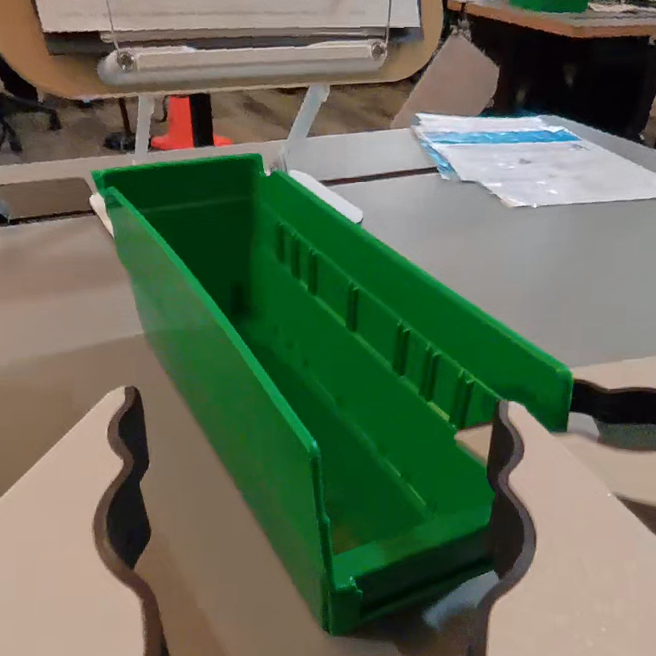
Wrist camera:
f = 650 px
I need the actual distance from point (26, 339) to point (363, 529), not the on-screen one.
26.8 cm
For my depth test, please say which of point (34, 47) and point (498, 23) is the farther object.
point (498, 23)
Is it the case that point (560, 520) is closer to the camera than point (26, 339)? Return a boolean.
true
I want to know how far point (283, 410) is from the camera.
20.0 cm
Please report the distance between the lens and point (363, 529).
28.9 cm
Find the distance between point (649, 329) and the camera.
47.1 cm
